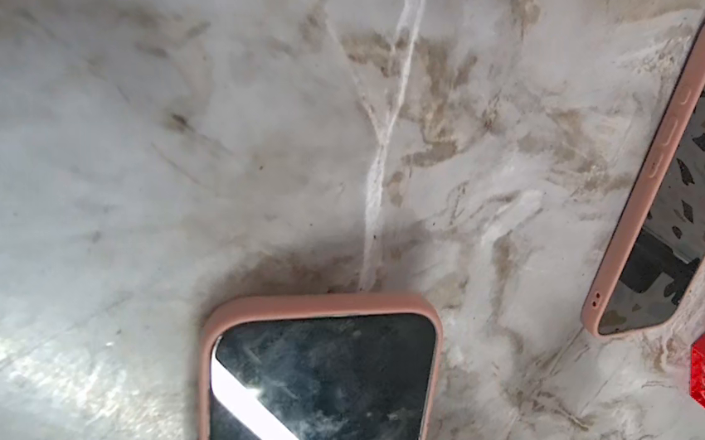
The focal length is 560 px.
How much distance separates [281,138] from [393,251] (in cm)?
5.6

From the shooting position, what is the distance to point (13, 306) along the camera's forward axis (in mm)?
146

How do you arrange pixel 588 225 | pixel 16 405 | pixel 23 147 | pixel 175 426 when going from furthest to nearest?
pixel 588 225, pixel 175 426, pixel 16 405, pixel 23 147

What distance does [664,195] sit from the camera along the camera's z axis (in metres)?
0.228

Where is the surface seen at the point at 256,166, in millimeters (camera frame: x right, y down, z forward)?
(-24, -13, 155)

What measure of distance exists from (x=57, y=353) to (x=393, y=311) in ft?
0.292

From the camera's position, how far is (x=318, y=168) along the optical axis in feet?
0.535

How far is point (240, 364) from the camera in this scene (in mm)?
165

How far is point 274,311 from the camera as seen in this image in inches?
6.43

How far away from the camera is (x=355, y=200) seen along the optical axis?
173 mm

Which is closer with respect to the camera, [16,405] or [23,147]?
[23,147]

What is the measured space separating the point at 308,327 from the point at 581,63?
0.125 m

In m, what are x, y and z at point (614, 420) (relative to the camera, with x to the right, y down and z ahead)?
(0.168, 0.121, 0.333)

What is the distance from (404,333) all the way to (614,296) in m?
0.127

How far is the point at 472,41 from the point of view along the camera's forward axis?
6.53 inches

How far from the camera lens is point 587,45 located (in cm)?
18.5

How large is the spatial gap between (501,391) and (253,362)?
0.461 ft

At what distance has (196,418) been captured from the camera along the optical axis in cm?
17.1

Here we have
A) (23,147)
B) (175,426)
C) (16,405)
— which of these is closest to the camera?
(23,147)

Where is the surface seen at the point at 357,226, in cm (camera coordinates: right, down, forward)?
(0.3, 0.2, 17.8)

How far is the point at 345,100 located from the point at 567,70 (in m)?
0.084

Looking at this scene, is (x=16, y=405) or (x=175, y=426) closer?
(x=16, y=405)

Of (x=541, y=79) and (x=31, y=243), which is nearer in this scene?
(x=31, y=243)
